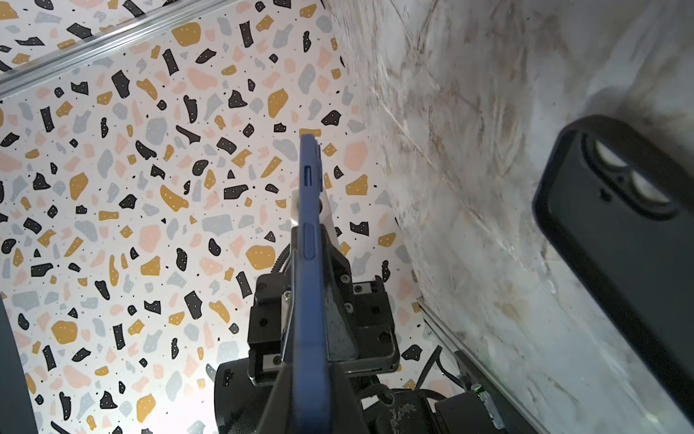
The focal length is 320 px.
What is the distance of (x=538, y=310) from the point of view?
0.24 metres

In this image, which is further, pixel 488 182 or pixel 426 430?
pixel 426 430

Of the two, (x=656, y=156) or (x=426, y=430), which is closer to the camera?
(x=656, y=156)

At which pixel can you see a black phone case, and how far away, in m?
[657, 249], 0.138 m

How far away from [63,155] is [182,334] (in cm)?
47.7

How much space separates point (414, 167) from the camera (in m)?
0.41

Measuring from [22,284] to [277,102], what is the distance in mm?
725

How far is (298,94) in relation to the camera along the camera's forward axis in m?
0.70

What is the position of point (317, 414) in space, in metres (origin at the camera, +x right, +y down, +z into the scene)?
(-0.007, 0.038, 0.070)

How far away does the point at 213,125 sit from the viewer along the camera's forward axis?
0.70m

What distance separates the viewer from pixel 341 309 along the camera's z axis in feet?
0.62

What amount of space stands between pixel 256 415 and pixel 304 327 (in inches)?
9.01

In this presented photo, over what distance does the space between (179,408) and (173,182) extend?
477 millimetres

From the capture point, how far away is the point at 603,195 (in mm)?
151

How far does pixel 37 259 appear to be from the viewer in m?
0.70

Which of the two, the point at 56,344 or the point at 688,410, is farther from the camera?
the point at 56,344

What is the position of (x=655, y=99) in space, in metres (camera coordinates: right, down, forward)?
(0.102, -0.037, 0.117)

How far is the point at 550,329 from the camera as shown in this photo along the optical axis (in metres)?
0.24
